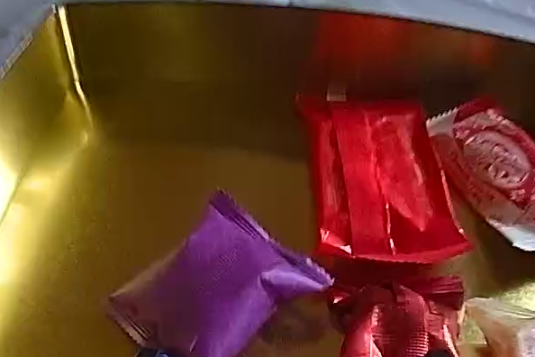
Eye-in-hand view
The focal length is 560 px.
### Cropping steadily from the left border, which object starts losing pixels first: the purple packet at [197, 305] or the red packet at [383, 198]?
the purple packet

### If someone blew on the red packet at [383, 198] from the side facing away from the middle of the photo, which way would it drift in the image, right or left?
left

